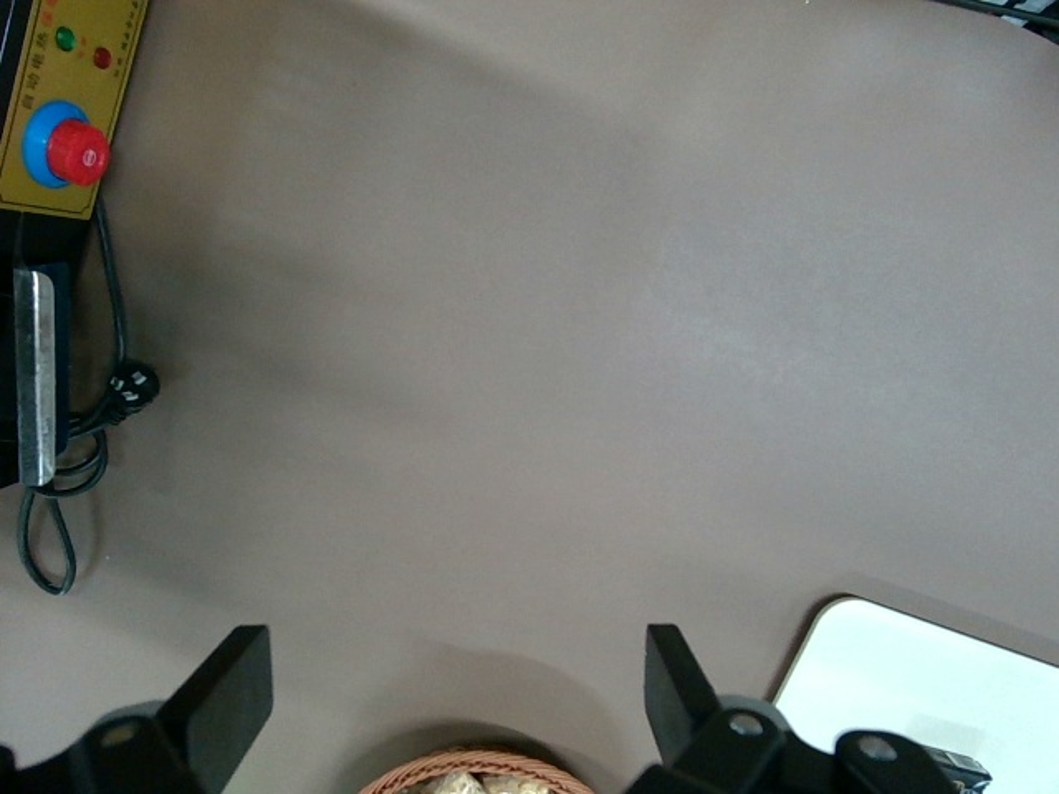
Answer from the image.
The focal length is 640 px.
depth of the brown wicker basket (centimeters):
52.9
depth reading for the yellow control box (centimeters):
42.7
